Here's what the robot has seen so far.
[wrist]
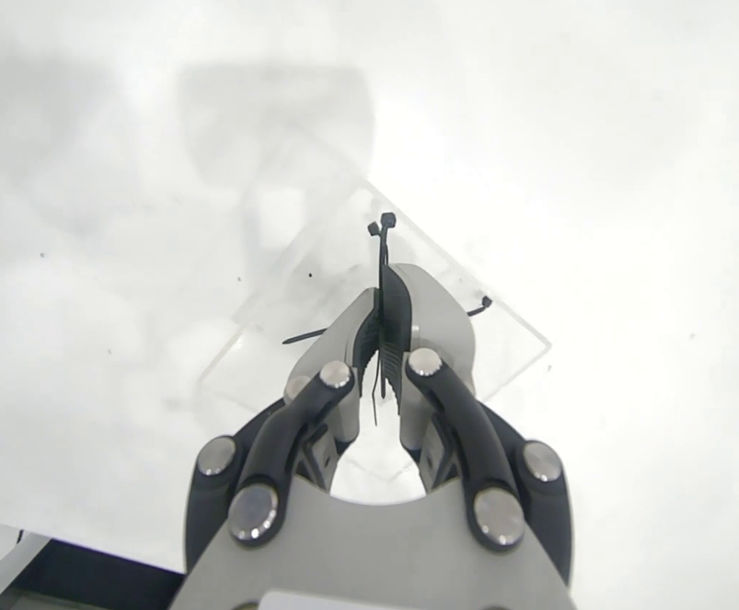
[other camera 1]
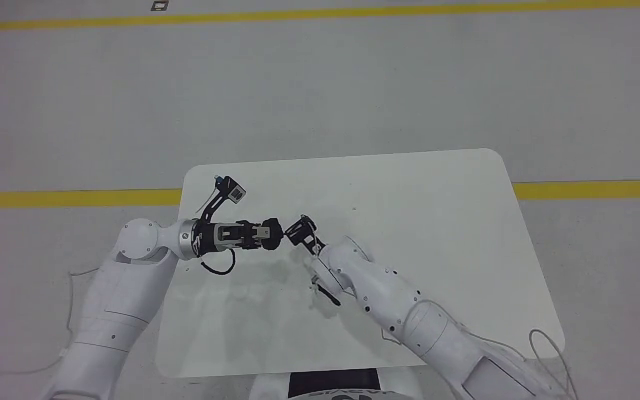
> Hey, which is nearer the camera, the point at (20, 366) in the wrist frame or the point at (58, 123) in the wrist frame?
The point at (58, 123) in the wrist frame.
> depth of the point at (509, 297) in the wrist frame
15.6 centimeters.
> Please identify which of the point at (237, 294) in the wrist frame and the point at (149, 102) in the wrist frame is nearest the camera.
The point at (149, 102) in the wrist frame.
